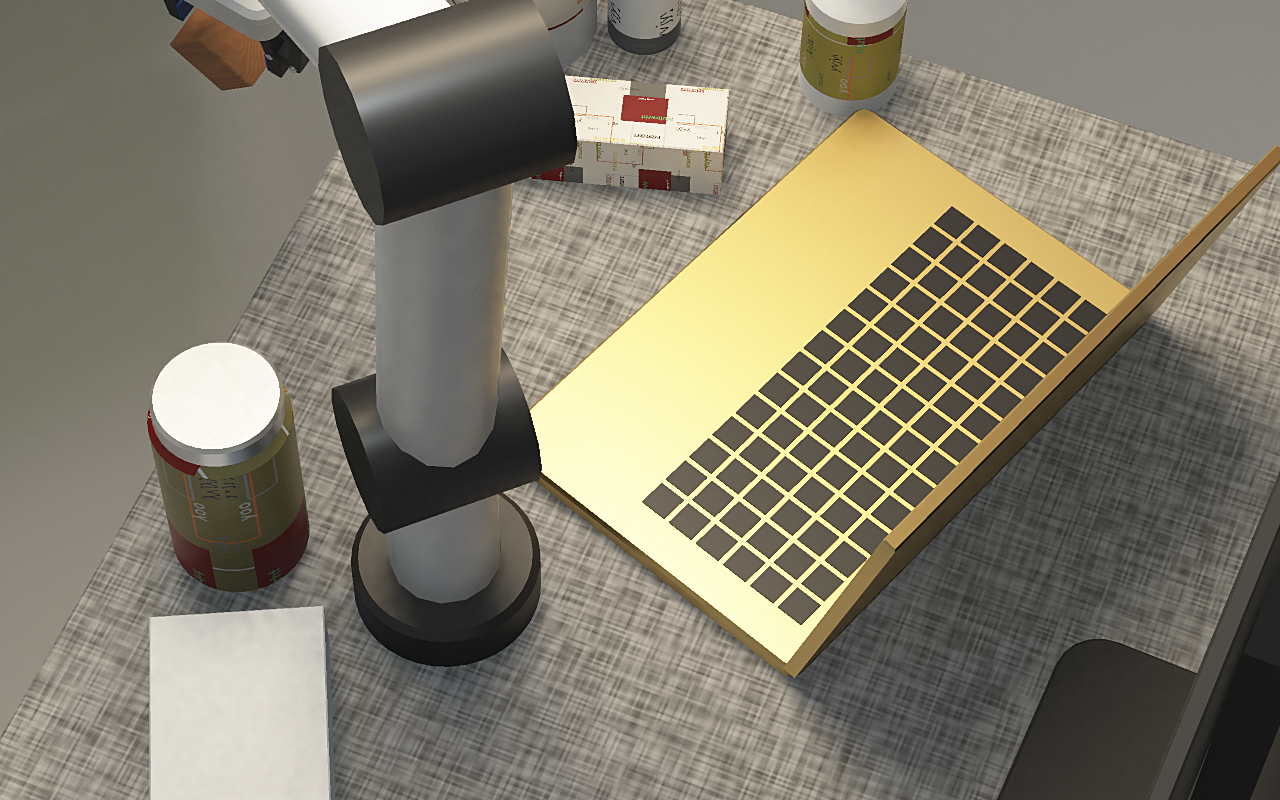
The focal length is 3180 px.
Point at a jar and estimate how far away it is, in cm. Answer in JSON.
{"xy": [228, 466], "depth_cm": 156.7}
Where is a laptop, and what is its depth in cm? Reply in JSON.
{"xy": [837, 383], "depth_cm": 173.0}
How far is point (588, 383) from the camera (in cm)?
172.9
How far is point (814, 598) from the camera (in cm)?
165.9
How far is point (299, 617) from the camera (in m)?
1.612
